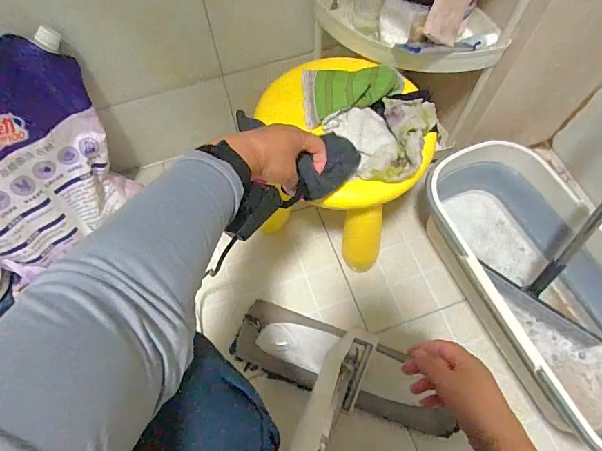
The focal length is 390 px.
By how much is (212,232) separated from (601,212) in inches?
23.18

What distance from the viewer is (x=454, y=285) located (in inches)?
30.68

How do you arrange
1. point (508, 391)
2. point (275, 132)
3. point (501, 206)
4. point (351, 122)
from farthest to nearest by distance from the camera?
point (501, 206) → point (508, 391) → point (351, 122) → point (275, 132)

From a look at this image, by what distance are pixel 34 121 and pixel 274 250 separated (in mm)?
469

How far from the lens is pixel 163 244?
0.291m

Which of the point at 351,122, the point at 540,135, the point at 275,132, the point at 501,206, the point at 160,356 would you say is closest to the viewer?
the point at 160,356

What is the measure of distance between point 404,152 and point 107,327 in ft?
1.501

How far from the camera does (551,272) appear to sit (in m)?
0.672

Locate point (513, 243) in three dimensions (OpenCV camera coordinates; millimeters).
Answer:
(436, 37, 791)

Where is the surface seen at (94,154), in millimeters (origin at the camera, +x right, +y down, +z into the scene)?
(-383, -131, 716)

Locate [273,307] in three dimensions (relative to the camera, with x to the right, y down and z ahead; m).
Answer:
(-0.052, 0.157, 0.737)

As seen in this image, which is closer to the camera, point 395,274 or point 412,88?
point 412,88

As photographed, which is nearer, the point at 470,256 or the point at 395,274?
the point at 470,256

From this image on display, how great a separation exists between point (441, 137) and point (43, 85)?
774mm

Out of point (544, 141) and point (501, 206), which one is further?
point (544, 141)

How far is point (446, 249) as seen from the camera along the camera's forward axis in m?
0.805

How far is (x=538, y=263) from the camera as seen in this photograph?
2.513ft

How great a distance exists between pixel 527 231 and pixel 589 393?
0.306 metres

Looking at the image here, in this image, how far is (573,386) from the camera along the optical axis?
2.213 feet

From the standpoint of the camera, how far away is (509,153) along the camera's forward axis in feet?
2.457

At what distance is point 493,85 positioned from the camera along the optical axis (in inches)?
26.55

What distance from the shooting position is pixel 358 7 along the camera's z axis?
643 mm

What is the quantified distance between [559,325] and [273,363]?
1.747 feet
